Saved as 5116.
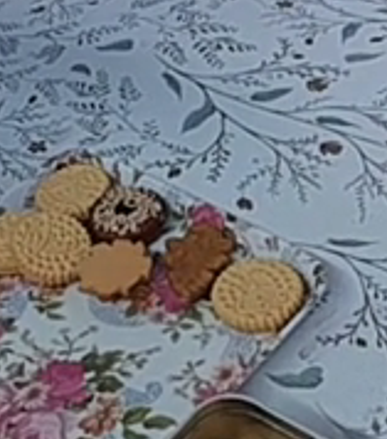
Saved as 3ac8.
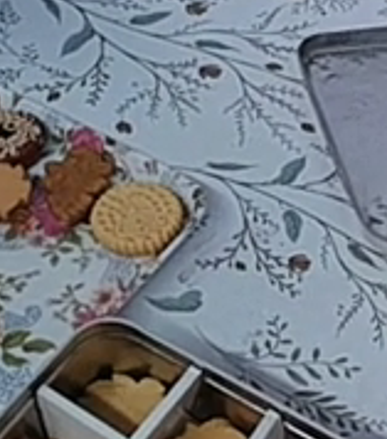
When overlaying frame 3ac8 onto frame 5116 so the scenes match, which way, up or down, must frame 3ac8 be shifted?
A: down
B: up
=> A: down
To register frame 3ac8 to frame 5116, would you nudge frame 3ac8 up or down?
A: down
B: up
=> A: down
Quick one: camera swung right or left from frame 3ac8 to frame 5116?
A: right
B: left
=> B: left
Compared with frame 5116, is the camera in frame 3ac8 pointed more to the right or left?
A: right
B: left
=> A: right
